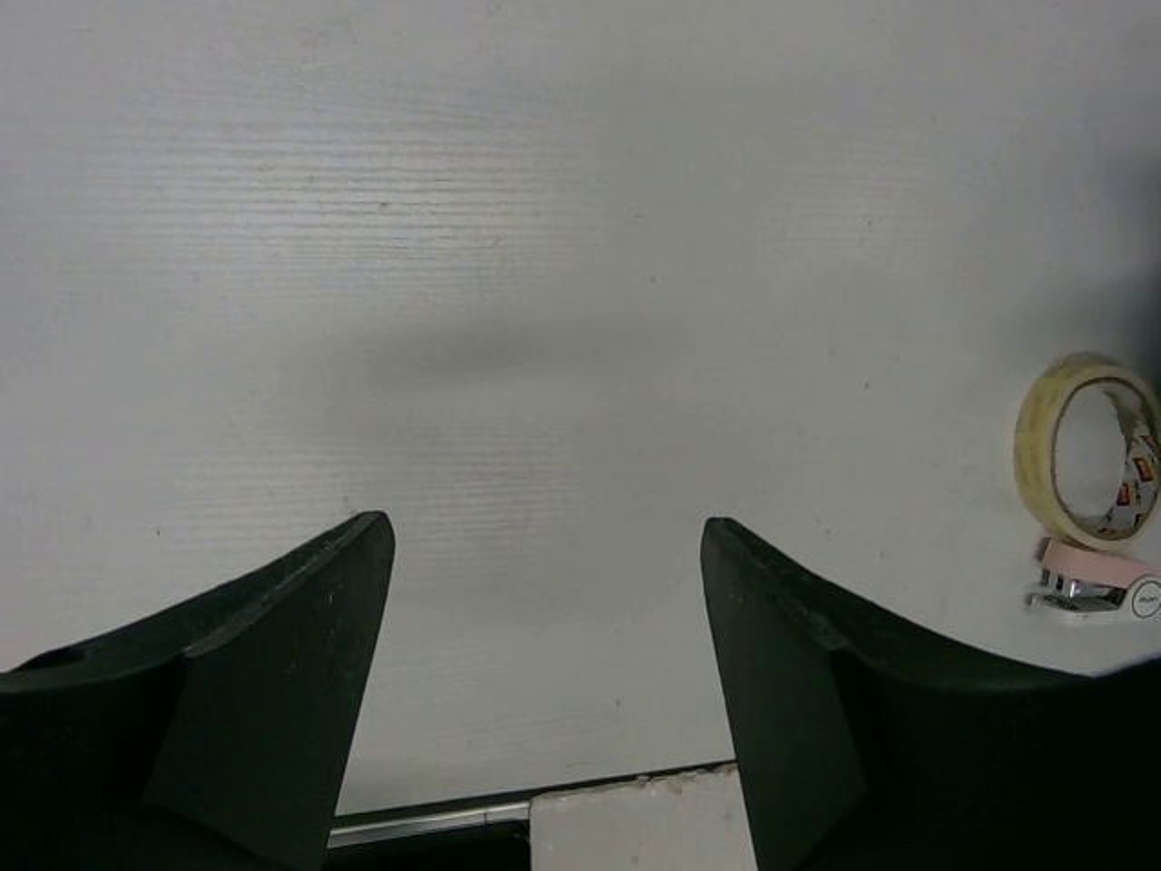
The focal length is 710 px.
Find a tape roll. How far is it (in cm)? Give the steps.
Pixel: (1107, 530)
Opposite edges: (1087, 354), (1087, 547)
Size in the image = 547 - 354 = 193 px
Actual size ≈ 9.9 cm
Distance from the camera = focal length · actual size / size in the image = 710 · 9.9 / 193 = 36.4 cm
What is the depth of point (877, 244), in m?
0.319
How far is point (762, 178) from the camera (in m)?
0.300
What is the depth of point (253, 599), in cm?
9.4
